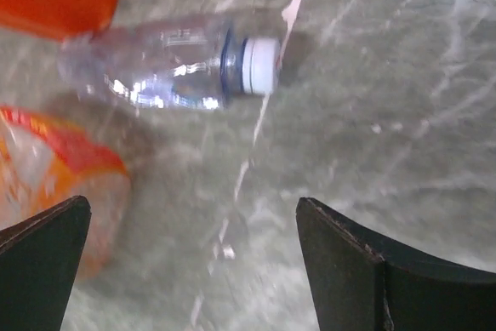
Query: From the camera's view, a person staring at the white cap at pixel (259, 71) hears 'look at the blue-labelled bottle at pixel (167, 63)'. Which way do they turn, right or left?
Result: left
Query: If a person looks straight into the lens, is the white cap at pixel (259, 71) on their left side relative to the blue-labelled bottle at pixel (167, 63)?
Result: yes
